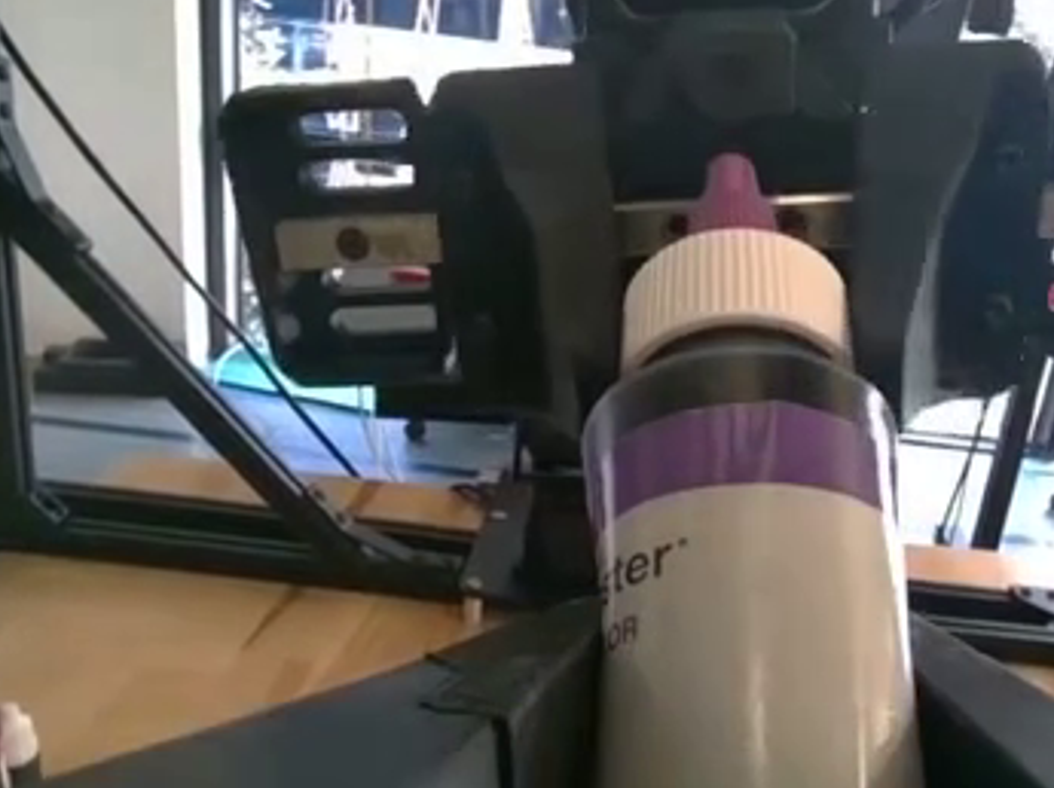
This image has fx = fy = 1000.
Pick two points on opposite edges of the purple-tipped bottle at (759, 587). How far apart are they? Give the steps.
Actual size ≈ 2.7 cm
Edge pixels: (606, 587), (902, 587)
Size in pixels = 902 - 606 = 296 px
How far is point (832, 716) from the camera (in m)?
0.079
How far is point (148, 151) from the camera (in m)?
3.155
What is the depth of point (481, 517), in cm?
73.8
